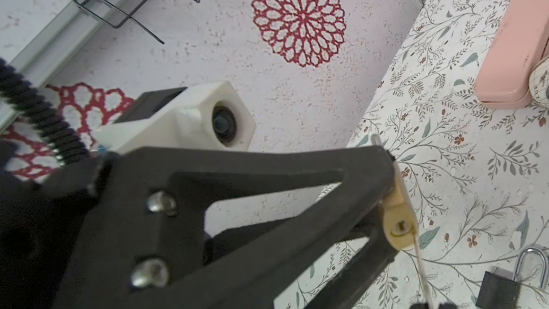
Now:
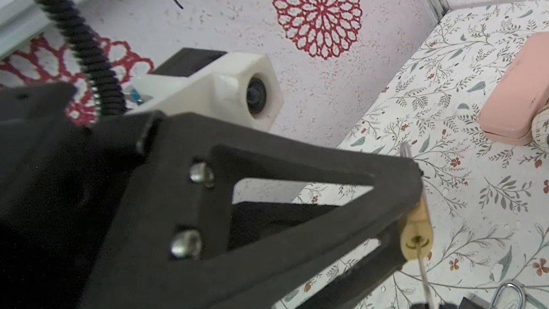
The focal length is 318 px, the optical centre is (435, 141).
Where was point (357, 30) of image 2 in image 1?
[343, 31]
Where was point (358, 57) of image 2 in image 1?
[349, 58]
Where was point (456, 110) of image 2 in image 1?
[452, 88]
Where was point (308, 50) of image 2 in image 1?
[297, 61]
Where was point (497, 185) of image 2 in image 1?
[504, 152]
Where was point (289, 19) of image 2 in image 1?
[273, 33]
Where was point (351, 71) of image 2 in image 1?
[345, 73]
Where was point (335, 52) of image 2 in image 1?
[325, 57]
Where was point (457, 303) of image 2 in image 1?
[480, 278]
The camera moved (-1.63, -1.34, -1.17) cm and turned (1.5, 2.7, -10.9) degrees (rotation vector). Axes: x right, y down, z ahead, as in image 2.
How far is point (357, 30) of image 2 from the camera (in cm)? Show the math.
Same point in image 1: (343, 31)
Lens distortion: small, but non-square pixels can throw off triangulation
Depth by eye ≈ 65.6 cm
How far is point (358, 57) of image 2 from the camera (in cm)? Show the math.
Same point in image 1: (349, 58)
Lens distortion: small
Without the rotation = (349, 58) rotated by (-1.5, -2.7, 10.9) degrees = (350, 50)
Disparity in x = 350 − 358 = -8 px, too small to triangulate
Depth by eye ≈ 66.8 cm
